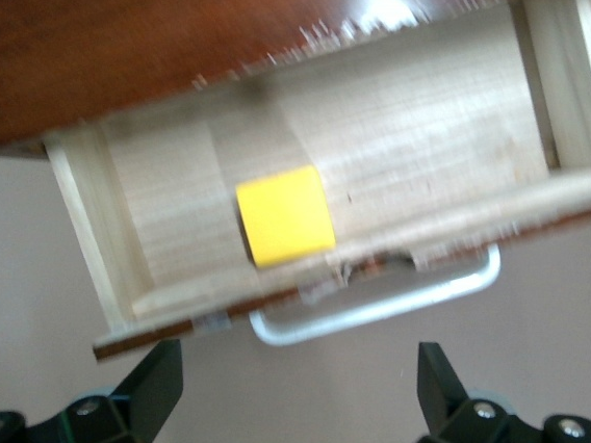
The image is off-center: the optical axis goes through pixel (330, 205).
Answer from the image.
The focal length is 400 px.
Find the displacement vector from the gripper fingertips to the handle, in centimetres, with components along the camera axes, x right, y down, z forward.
(4.6, 1.1, 10.6)
